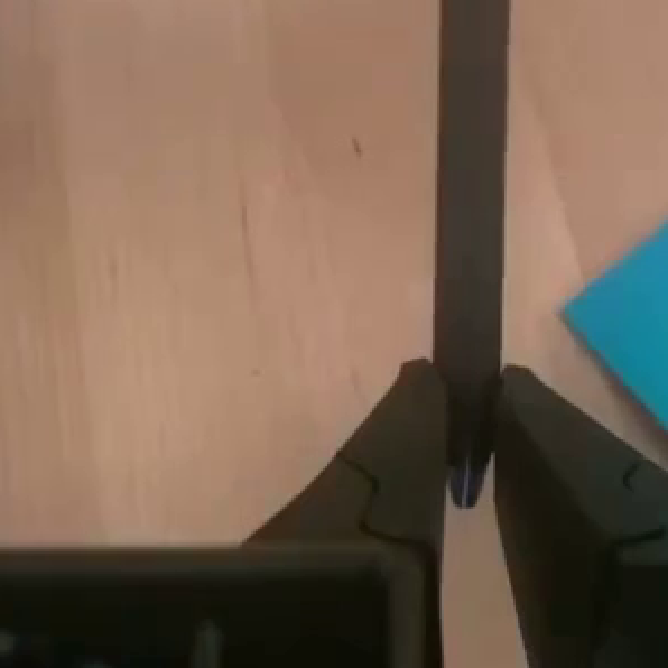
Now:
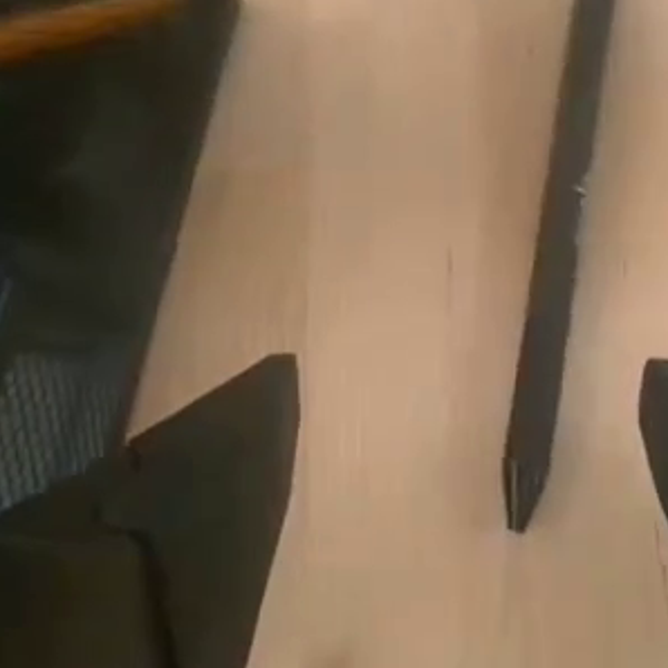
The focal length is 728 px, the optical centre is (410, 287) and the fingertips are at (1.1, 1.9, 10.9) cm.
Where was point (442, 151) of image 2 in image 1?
[221, 79]
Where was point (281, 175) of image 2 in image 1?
[27, 135]
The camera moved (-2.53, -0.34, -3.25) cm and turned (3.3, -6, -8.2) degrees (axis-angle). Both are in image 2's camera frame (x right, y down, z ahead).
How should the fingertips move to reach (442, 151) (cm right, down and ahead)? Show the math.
Match in image 1: (221, 79)
Lens distortion: small
Without the rotation = (221, 79) rotated by (-3.3, 6, 8.2) degrees = (330, 109)
Shift in x = 330 - 442 = -112 px
Pixels from centre = 330 - 410 = -80 px
Depth = (focal length × move right - pixels from centre × move ahead) / shift = (728 × (-2.53) - (-80) × (-3.25)) / (-112) = (-1841.84 - 260) / (-112) = -2101.84 / (-112) = 18.8 cm
Right of the camera = (x - centre x) × depth / focal length = (442 - 410) × 18.8 / 728 = 0.8 cm
Down from the camera = (y - centre y) × depth / focal length = (151 - 287) × 18.8 / 728 = -3.5 cm
From the fingertips = (right, down, depth) - fingertips = (0.8, -3.5, 18.8) - (1.1, 1.9, 10.9) = (-0.3, -5.4, 7.9) cm
Would the fingertips close on that exact spot? no
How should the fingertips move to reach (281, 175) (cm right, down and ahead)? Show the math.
Match in image 1: (27, 135)
Lens distortion: small
Without the rotation = (27, 135) rotated by (-3.3, 6, 8.2) degrees = (144, 139)
Shift in x = 144 - 281 = -137 px
Pixels from centre = 144 - 410 = -266 px
Depth = (focal length × move right - pixels from centre × move ahead) / shift = (728 × (-2.53) - (-266) × (-3.25)) / (-137) = (-1841.84 - 864.5) / (-137) = -2706.34 / (-137) = 19.8 cm
Right of the camera = (x - centre x) × depth / focal length = (281 - 410) × 19.8 / 728 = -3.5 cm
Down from the camera = (y - centre y) × depth / focal length = (175 - 287) × 19.8 / 728 = -3.0 cm
From the fingertips = (right, down, depth) - fingertips = (-3.5, -3.0, 19.8) - (1.1, 1.9, 10.9) = (-4.6, -4.9, 8.9) cm
Would the fingertips close on that exact spot? no
